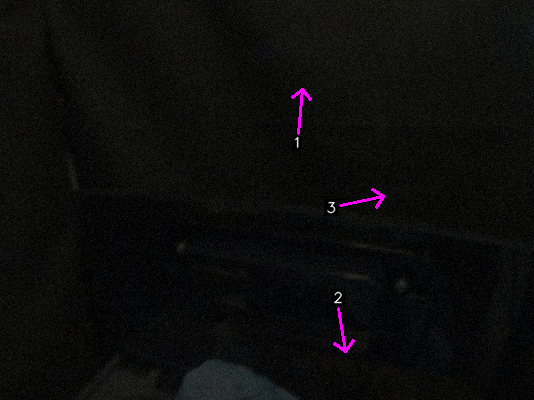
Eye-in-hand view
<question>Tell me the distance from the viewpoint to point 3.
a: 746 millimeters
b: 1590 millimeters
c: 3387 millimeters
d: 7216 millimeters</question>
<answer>a</answer>
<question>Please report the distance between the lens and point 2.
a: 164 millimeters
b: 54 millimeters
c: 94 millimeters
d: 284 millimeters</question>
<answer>d</answer>
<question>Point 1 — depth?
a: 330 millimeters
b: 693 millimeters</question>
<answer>b</answer>
